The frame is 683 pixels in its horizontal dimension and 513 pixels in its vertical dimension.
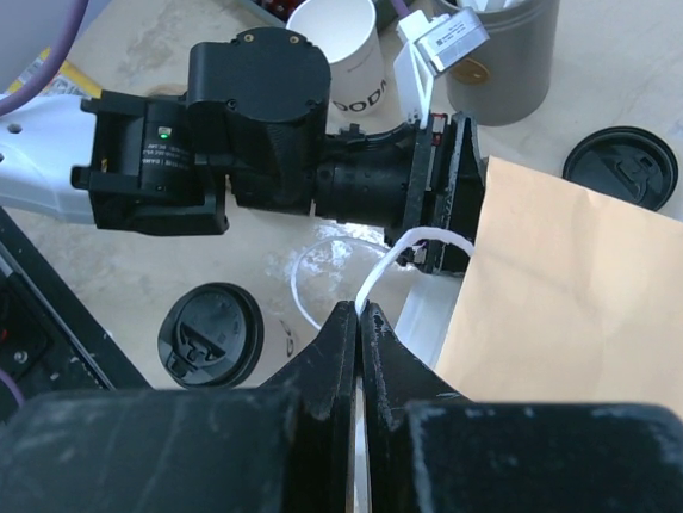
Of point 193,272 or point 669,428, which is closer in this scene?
point 669,428

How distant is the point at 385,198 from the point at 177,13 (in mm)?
561

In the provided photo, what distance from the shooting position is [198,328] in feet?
1.25

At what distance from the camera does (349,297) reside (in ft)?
1.54

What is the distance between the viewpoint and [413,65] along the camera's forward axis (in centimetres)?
27.4

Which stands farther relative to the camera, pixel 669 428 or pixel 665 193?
pixel 665 193

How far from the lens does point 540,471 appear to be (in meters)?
0.03

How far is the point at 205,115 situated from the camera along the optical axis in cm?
22.4

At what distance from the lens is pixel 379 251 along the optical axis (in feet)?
1.56

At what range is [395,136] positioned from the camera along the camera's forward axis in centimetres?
29.0

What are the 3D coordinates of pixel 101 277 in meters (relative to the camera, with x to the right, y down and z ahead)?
(-0.289, 0.025, 0.577)

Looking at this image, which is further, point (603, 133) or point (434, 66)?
point (603, 133)

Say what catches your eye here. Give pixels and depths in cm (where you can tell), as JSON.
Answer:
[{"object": "bag", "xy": [594, 296]}, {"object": "loose black lid", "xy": [623, 167], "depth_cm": 41.4}]

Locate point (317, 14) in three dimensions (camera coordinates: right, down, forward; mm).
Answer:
(-23, -236, 456)

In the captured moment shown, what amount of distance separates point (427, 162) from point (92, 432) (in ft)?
0.86

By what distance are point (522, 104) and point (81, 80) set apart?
593 millimetres

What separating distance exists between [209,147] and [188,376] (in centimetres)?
19.6

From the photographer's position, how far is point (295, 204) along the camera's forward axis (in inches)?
11.68
